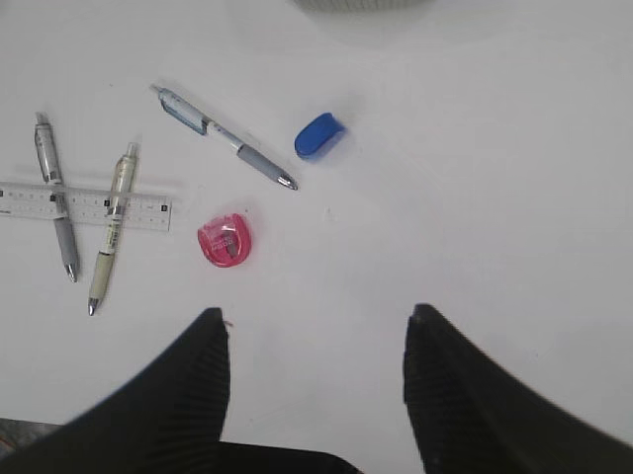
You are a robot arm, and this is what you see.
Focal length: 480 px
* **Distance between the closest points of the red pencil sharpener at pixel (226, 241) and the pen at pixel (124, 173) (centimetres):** 7.2 centimetres
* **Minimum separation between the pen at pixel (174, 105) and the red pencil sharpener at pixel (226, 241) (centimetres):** 3.8 centimetres
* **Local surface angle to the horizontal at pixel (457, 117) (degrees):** 0 deg
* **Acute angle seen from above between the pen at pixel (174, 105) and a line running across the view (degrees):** 35 deg
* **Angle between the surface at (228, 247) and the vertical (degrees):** 81 deg
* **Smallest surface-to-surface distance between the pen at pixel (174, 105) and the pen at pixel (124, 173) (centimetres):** 3.9 centimetres
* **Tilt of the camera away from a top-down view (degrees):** 10 deg
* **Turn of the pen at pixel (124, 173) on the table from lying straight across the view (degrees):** 79 deg
